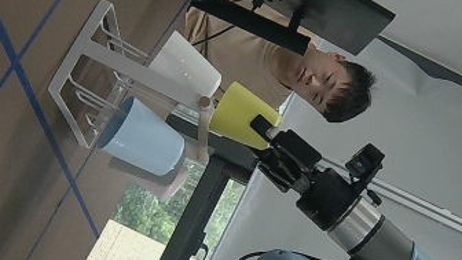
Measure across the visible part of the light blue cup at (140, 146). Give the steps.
Real size ≈ 6.4 cm
Edge pixels: (130, 163), (159, 118)
Apparent size = √((159 − 130)² + (163 − 118)²) = 54 px
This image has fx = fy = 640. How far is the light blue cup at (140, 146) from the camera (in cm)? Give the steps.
Depth = focal length × real size / apparent size = 640 × 6.4 / 54 = 75.9 cm
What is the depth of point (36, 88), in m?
0.703
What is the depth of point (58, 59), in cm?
72.6
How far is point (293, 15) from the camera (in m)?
1.292
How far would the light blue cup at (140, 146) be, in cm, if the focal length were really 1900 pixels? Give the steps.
Depth = focal length × real size / apparent size = 1900 × 6.4 / 54 = 225.2 cm
